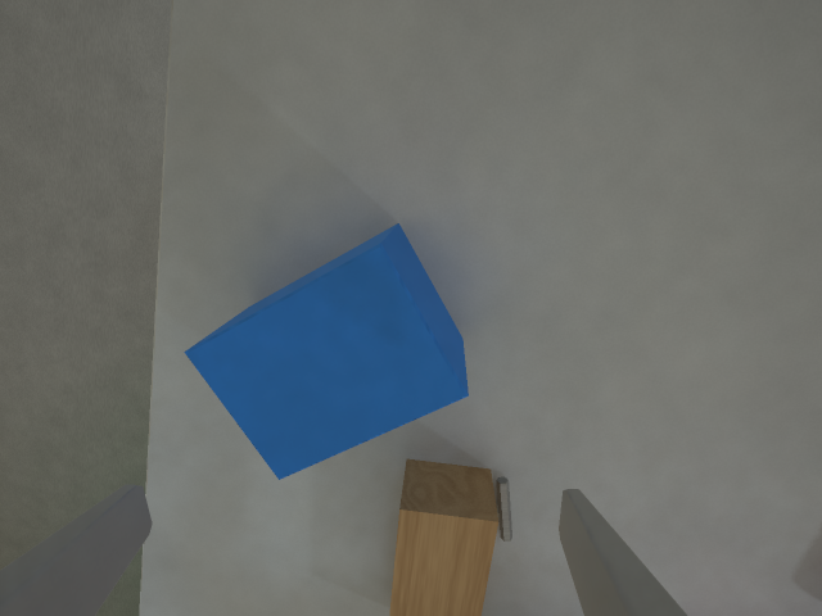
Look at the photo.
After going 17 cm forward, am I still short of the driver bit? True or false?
False.
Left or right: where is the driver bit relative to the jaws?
Right.
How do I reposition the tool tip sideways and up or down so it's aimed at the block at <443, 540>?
Right 2.6 cm, down 6.0 cm.
